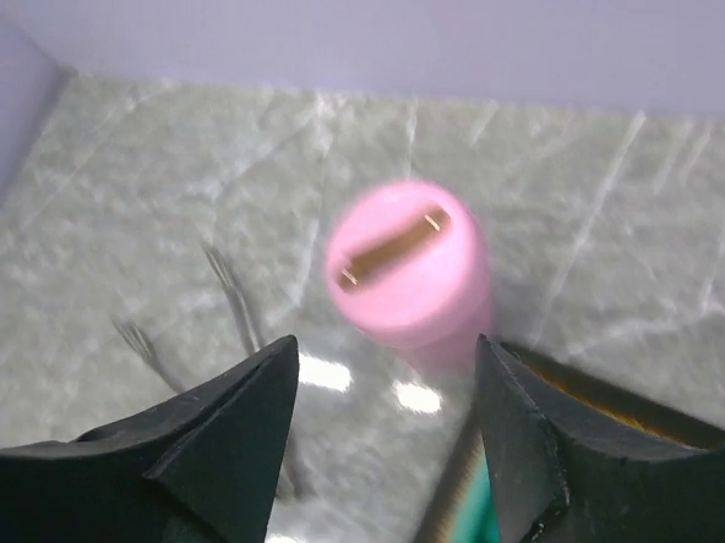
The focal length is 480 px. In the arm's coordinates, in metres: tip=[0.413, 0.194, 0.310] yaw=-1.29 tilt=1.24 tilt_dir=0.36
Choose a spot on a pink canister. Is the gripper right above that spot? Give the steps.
Pink canister: at (407, 251)
Spot straight below the gripper: (475, 426)
Gap right in the picture ≈ -0.024 m
Gap up in the picture ≈ 0.095 m
Picture right, in the arm's axes = (cos(yaw), sin(yaw)) = (cos(-1.29), sin(-1.29)) = (0.277, -0.961)
Picture up, in the arm's axes = (-sin(yaw), cos(yaw)) = (0.961, 0.277)
Move = gap right × picture right + gap up × picture up = -0.024 × (0.277, -0.961) + 0.095 × (0.961, 0.277) = (0.085, 0.049) m
New position = tip + move = (0.413, 0.194) + (0.085, 0.049) = (0.498, 0.243) m
Length of the move = √(0.085² + 0.049²) = 0.098 m
Lined up (within 0.02 m)? 0.098 ≥ 0.02, so no
